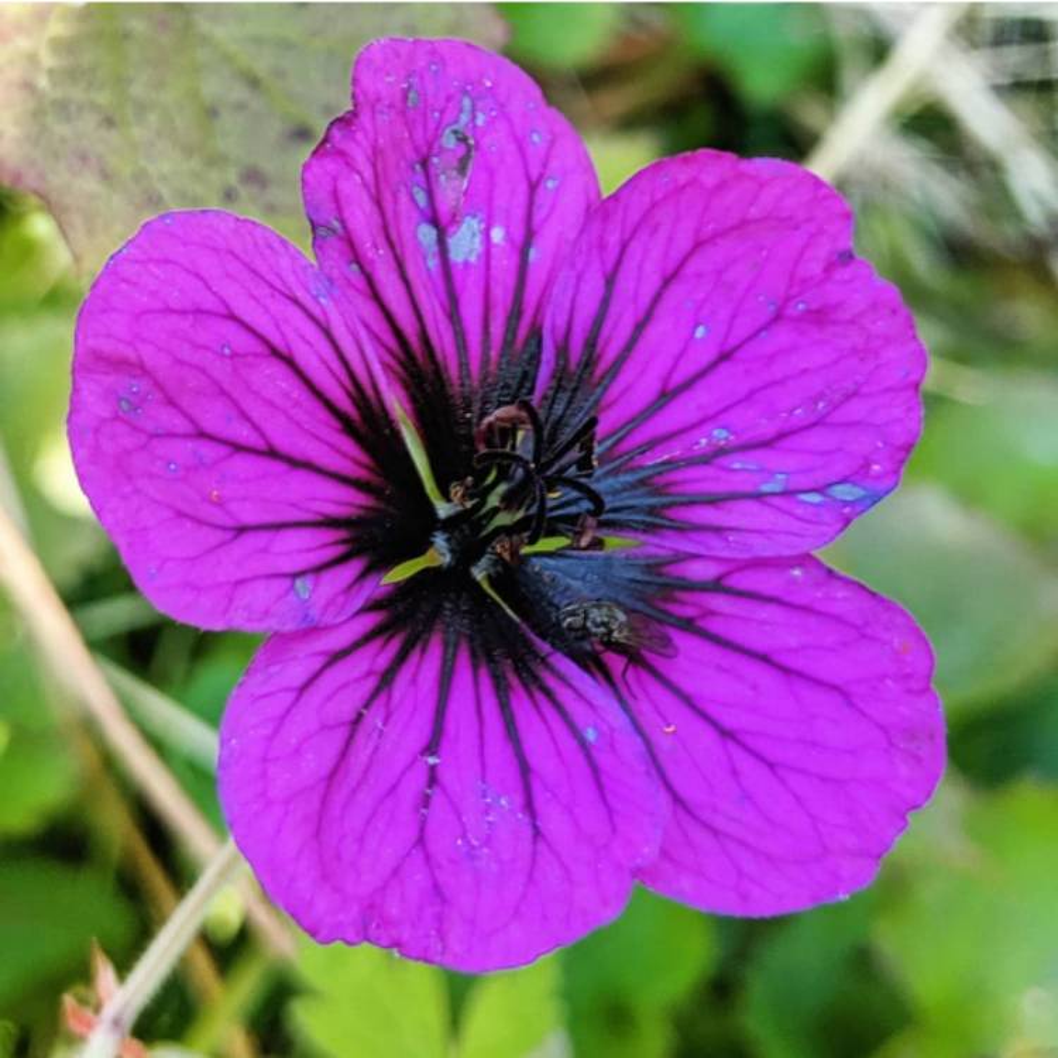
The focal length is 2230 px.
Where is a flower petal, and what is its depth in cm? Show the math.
Location: (432, 792)
Edge pixels: (225, 732), (652, 855)
Apparent size = sqrt((652 - 225)^2 + (855 - 732)^2) = 444 px
True size: about 1.7 cm
Depth = focal length * true size / apparent size = 2230 * 1.7 / 444 = 8.5 cm
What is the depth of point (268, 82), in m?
0.115
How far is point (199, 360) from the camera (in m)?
0.085
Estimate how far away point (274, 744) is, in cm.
8.6
